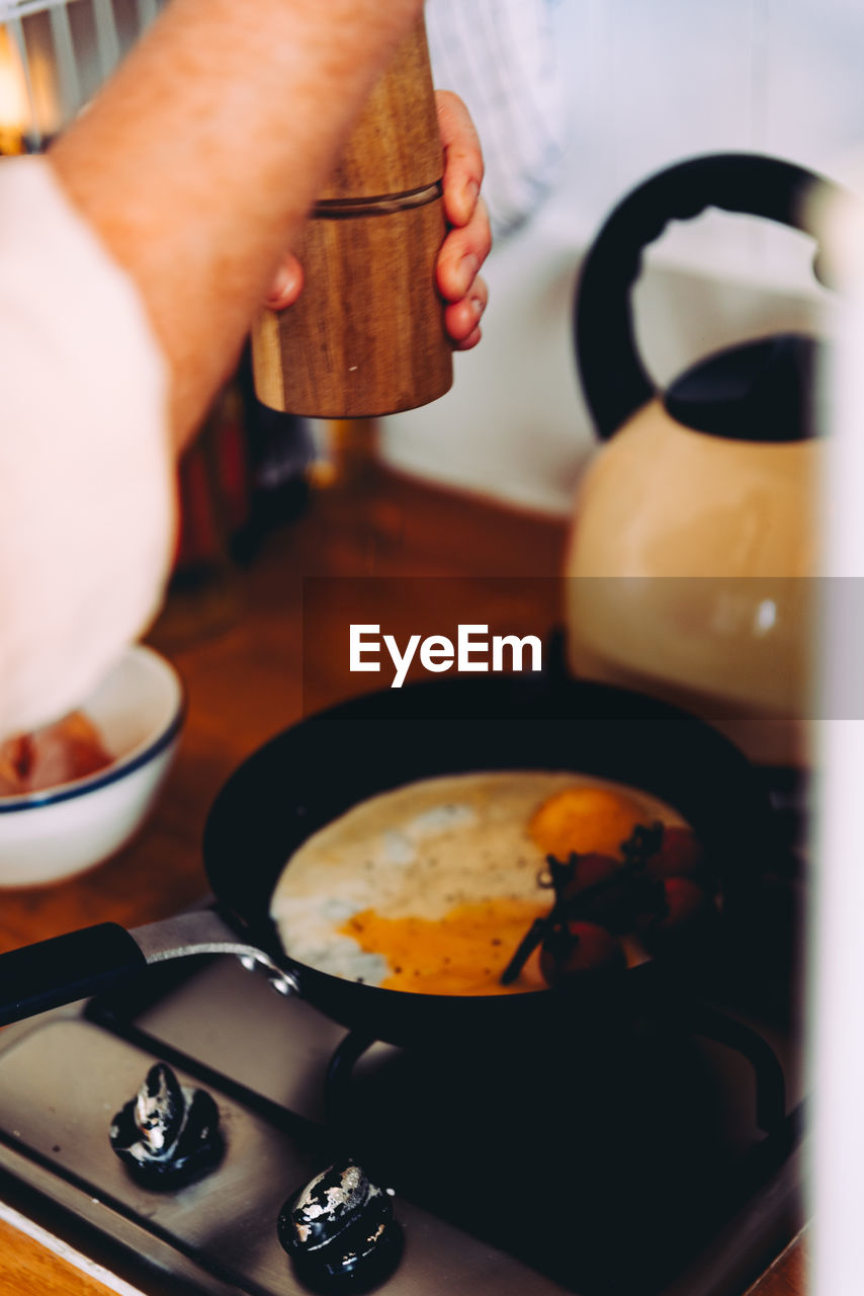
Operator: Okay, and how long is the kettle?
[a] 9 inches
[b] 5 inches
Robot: a
